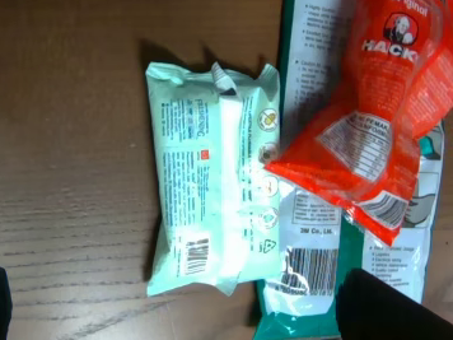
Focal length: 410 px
After flipping this image so top swaps with bottom, is the red snack bag at pixel (420, 49) on the left or right? right
Which side of the long dark green pouch is its far side from the gripper, right or left, as the camera sees it? right
Suppose the planner mirrors the frame horizontally. Which side, left or right, holds the red snack bag at pixel (420, 49)? left
